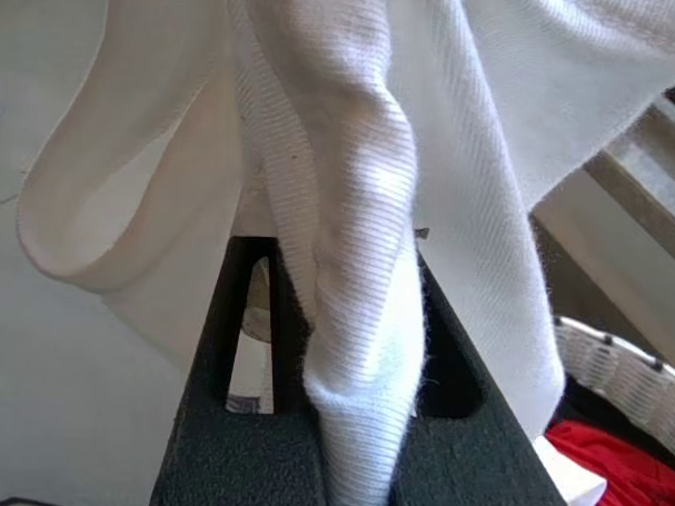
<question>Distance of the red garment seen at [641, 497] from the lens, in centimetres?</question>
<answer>54.0 centimetres</answer>
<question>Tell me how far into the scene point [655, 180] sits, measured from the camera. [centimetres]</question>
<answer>75.7 centimetres</answer>
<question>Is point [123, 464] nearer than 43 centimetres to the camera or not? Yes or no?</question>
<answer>no</answer>
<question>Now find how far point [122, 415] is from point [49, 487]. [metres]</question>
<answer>0.127 metres</answer>
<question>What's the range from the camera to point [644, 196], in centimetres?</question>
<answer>76.6 centimetres</answer>
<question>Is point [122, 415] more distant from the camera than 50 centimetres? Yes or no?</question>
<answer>yes</answer>
